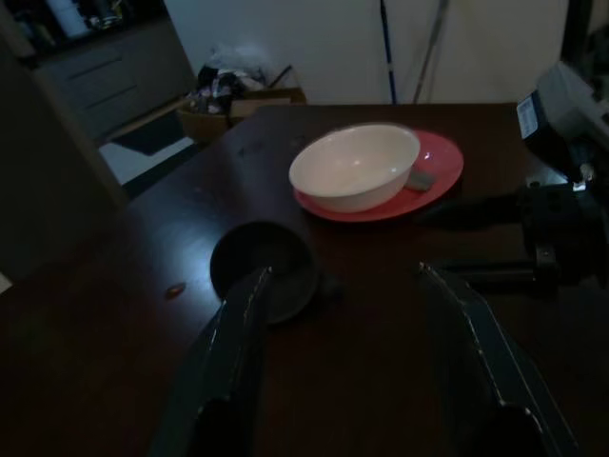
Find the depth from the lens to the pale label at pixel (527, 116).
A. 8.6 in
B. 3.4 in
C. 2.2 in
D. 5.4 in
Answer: A
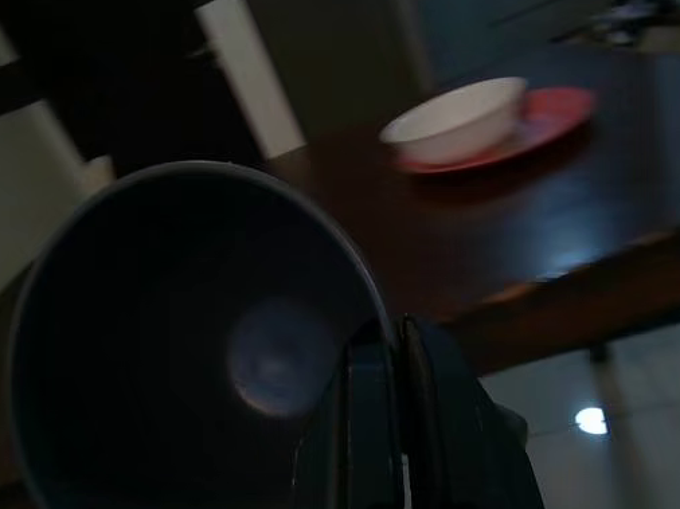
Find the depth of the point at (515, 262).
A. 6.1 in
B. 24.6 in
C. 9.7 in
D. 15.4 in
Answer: D
